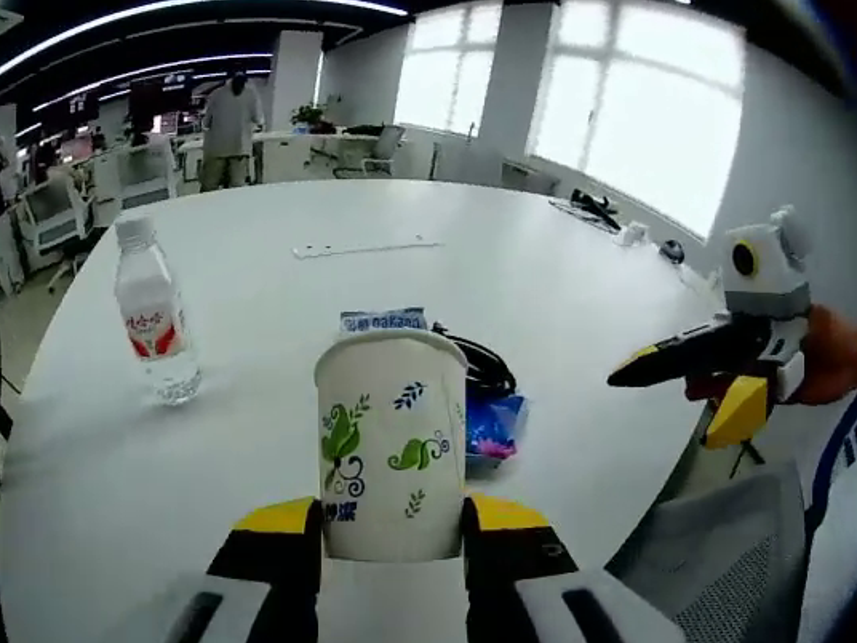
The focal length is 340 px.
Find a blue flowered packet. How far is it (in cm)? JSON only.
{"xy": [358, 322], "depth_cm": 38.1}
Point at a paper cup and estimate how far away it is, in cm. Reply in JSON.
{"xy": [390, 386], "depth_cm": 11.3}
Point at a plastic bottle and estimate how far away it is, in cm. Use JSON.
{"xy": [146, 290], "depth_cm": 20.3}
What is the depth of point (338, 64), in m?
4.656
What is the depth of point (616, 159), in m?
1.842
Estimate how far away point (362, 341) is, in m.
0.121
